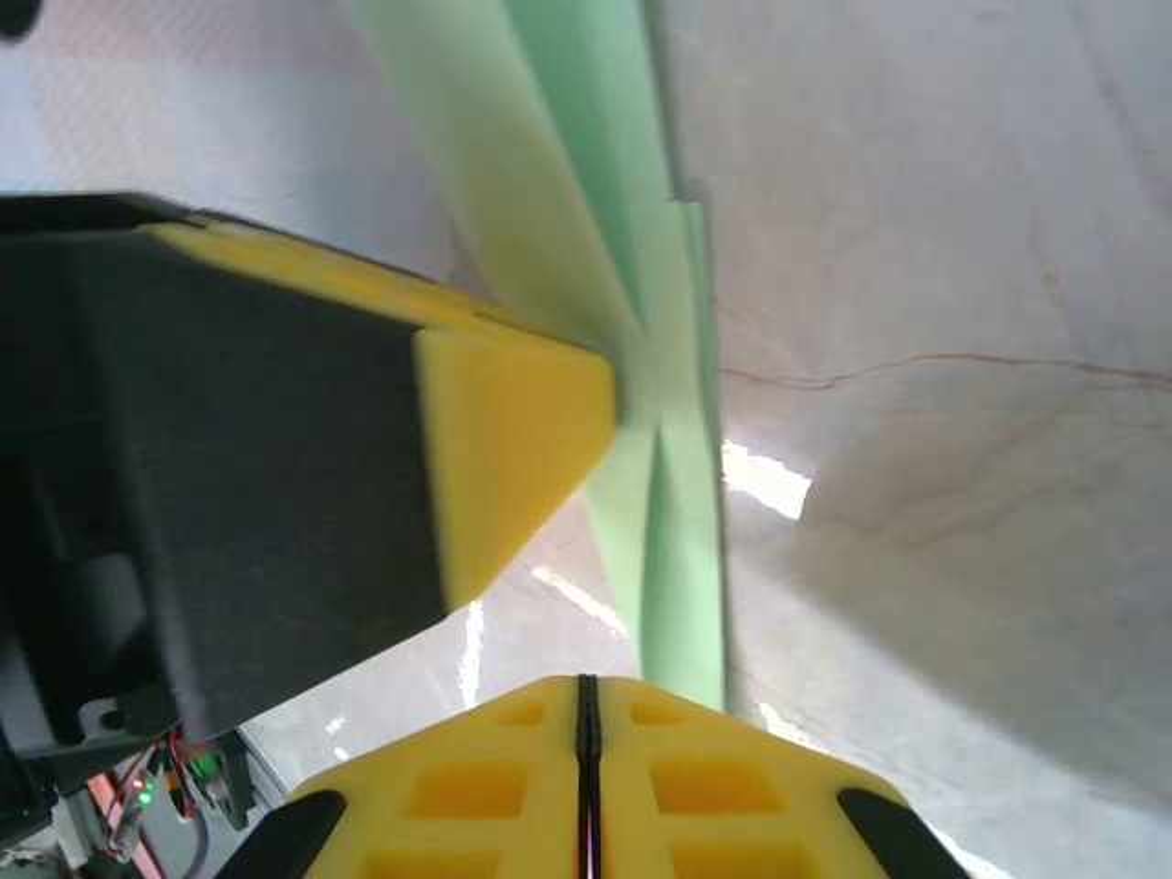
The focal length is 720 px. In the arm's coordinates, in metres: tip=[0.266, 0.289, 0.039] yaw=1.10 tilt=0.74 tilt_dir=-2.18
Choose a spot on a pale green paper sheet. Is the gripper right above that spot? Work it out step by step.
Pale green paper sheet: pixel (526, 96)
Where the gripper would land: (717, 611)
Error right in the picture ≈ -0.037 m
Error up in the picture ≈ 0.077 m
Picture right, in the arm's axes = (cos(yaw), sin(yaw)) = (cos(1.10), sin(1.10)) = (0.454, 0.891)
Picture up, in the arm's axes = (-sin(yaw), cos(yaw)) = (-0.891, 0.454)
Move = error right * picture right + error up * picture up = -0.037 * (0.454, 0.891) + 0.077 * (-0.891, 0.454) = (-0.085, 0.002) m
Target = tip + move = (0.266, 0.289) + (-0.085, 0.002) = (0.181, 0.291) m
Distance to move = sqrt((-0.085)^2 + 0.002^2) = 0.085 m
Lined up (within 0.02 m)? 0.085 >= 0.02, so no
